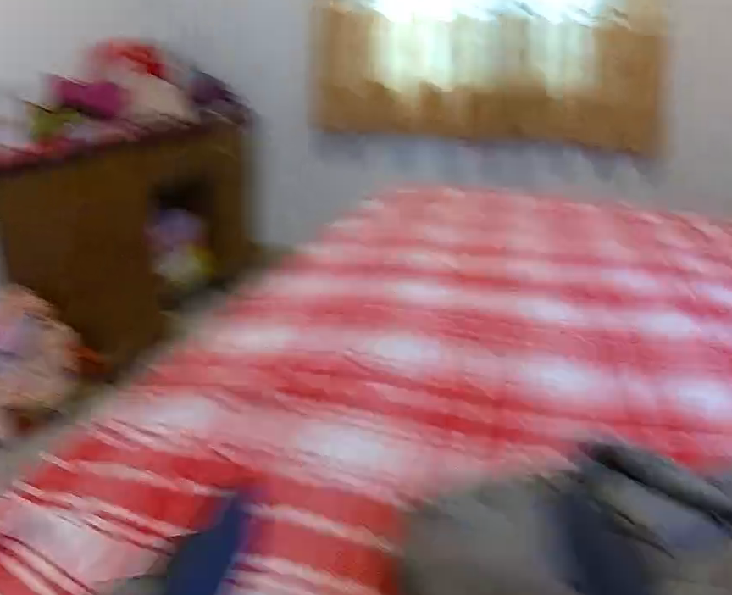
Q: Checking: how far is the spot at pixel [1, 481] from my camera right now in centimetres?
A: 111.9
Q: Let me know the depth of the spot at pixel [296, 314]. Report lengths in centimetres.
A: 62.0
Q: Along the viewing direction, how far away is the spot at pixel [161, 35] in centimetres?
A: 225.9
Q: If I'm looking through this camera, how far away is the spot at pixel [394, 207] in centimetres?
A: 118.0
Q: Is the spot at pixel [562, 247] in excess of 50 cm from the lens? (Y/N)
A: Y
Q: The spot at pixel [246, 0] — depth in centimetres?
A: 213.2
